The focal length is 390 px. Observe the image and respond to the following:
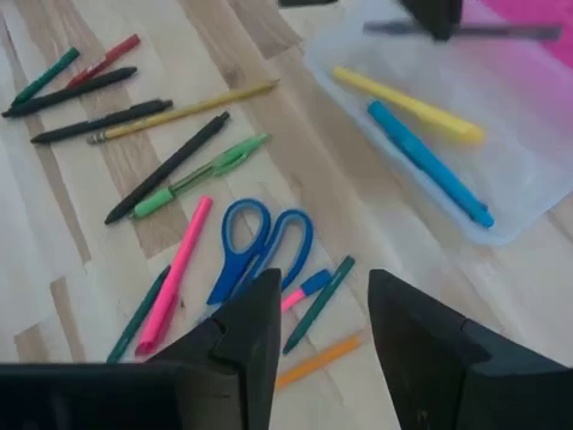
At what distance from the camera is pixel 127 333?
1.003 ft

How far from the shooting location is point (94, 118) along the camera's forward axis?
370 mm

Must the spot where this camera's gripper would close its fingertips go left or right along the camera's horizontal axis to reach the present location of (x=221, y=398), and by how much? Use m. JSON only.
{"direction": "left", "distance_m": 0.019}

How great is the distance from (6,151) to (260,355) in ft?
1.39

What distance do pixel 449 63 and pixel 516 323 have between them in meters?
0.21

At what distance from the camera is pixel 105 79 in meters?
0.38

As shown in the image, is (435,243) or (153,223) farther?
(153,223)

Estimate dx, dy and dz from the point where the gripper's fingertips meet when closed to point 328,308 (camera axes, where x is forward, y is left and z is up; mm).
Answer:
(183, -21, -51)

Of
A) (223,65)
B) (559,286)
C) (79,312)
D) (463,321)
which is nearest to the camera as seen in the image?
(463,321)

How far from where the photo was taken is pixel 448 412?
6.4 cm

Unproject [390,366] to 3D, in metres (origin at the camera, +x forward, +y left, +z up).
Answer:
(0.088, -0.024, -0.034)

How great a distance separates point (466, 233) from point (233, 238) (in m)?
0.18

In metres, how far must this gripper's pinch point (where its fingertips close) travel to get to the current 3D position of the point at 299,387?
0.20

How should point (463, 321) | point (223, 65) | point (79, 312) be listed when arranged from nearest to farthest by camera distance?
point (463, 321)
point (79, 312)
point (223, 65)

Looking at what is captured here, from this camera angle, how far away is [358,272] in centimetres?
29.6

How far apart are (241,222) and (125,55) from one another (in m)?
0.22

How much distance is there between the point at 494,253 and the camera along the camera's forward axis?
28.3 cm

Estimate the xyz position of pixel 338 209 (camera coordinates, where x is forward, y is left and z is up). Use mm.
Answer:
(312, -42, 4)

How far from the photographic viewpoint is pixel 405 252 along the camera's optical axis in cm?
29.5

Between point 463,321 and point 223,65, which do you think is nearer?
point 463,321

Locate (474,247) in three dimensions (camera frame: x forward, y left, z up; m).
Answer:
(0.287, -0.140, -0.024)

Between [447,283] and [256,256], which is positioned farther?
[256,256]

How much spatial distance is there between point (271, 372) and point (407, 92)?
298 millimetres

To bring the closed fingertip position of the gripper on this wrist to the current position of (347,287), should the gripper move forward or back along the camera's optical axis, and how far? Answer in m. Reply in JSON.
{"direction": "forward", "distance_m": 0.185}

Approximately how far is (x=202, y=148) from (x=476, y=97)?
0.24 meters

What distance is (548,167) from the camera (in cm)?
29.1

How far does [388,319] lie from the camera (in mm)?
88
